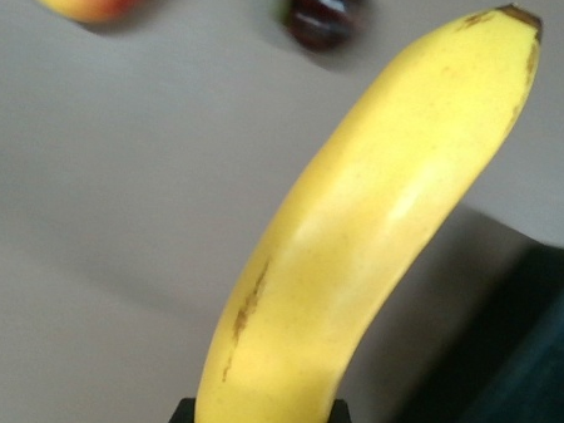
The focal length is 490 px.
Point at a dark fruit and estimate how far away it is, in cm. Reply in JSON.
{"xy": [322, 18], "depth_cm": 30.8}
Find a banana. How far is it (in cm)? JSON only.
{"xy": [401, 160], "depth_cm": 11.4}
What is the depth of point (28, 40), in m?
0.359
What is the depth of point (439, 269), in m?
0.395
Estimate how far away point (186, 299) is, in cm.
40.2
